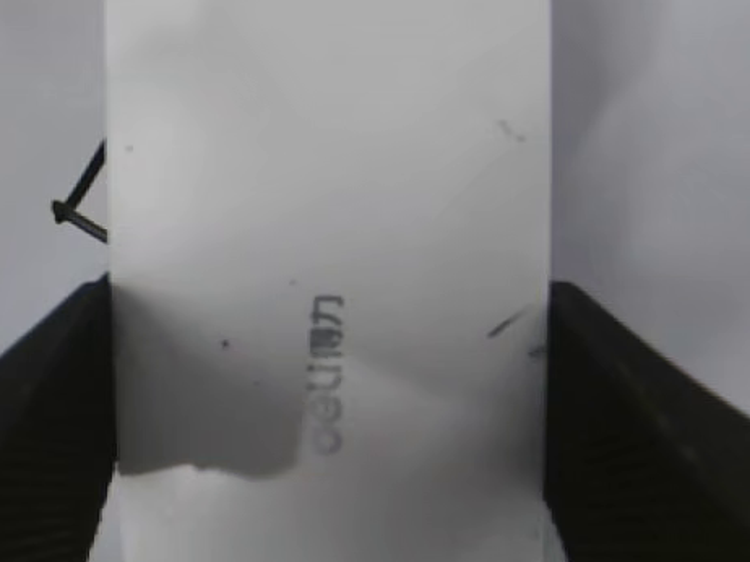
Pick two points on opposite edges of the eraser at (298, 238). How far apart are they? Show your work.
Real size ≈ 5.9 cm
Opposite edges: (111, 238), (549, 238)
Size in the image = 549 - 111 = 438 px
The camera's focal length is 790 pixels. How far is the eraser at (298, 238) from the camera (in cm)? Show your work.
Distance from the camera = focal length × real size / size in the image = 790 × 5.9 / 438 = 10.6 cm
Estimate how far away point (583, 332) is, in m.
0.10
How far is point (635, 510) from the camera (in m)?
0.08
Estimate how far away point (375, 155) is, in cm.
10.6
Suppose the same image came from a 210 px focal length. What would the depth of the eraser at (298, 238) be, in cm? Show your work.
Distance from the camera = focal length × real size / size in the image = 210 × 5.9 / 438 = 2.8 cm
